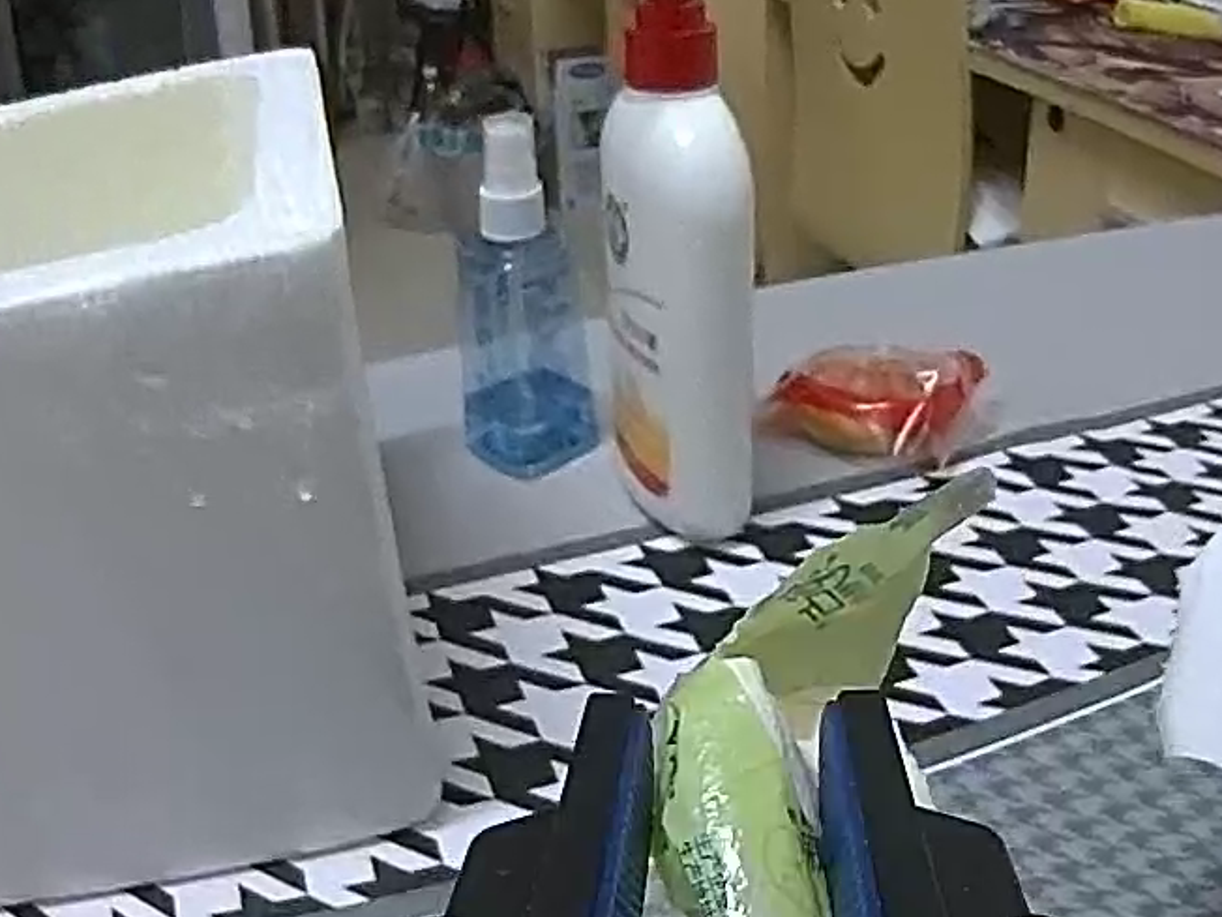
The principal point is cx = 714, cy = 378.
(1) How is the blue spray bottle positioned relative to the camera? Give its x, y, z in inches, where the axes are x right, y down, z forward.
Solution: (-2.8, -0.2, 16.1)
